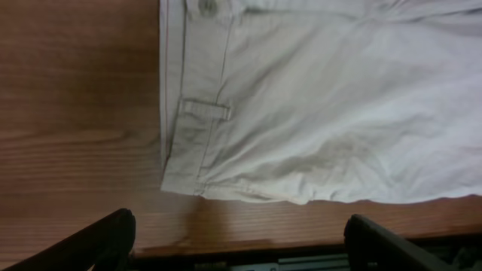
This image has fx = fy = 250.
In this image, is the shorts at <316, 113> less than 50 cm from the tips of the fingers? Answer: Yes.
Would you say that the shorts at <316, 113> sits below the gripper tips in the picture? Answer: No.
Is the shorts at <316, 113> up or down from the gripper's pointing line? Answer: Down.
